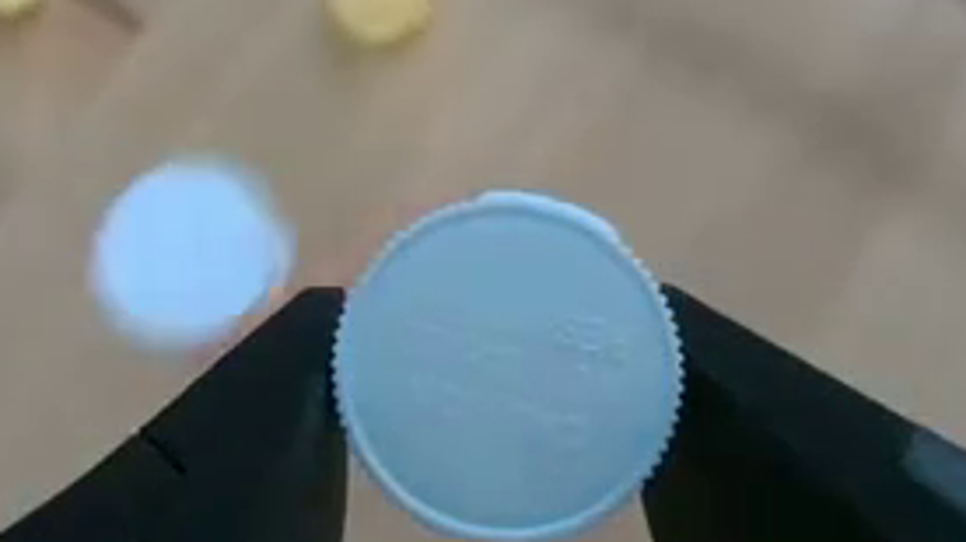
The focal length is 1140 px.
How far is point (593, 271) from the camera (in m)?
0.09
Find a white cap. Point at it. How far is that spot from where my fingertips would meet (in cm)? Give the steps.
Where the fingertips would meet: pixel (513, 346), depth: about 10.9 cm
White cap: pixel (505, 351), depth: about 9.0 cm
Forward = object depth - fingertip depth = 9.0 - 10.9 = -1.9 cm
Right of the fingertips: about -0.2 cm
Down from the fingertips: about -0.3 cm
Total distance = sqrt(forward^2 + right^2 + down^2) = sqrt((-1.9)^2 + (-0.2)^2 + (-0.3)^2) = 1.9 cm
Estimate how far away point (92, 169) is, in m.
0.24
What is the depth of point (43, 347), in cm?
22.4
